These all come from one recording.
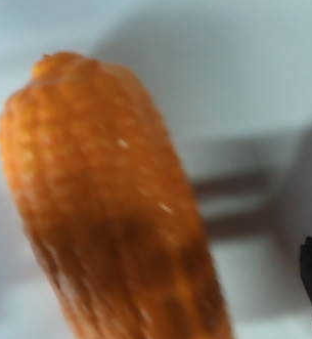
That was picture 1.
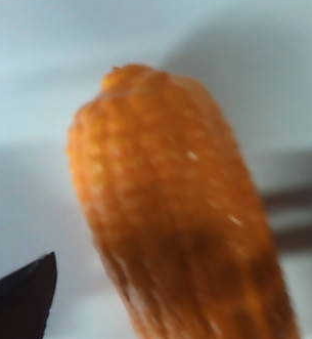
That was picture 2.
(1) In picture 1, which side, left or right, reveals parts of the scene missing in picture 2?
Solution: Right.
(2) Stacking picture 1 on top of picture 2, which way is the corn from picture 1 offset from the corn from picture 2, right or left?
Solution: Left.
